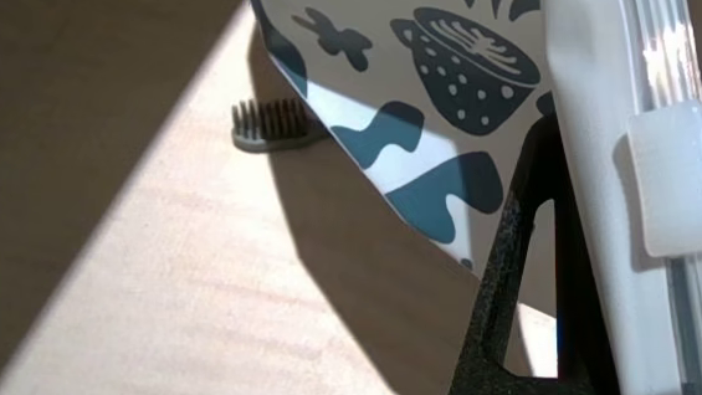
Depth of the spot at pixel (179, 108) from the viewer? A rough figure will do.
28 cm
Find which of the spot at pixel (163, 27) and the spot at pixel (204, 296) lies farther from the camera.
the spot at pixel (163, 27)
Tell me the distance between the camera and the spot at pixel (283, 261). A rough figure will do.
26 cm
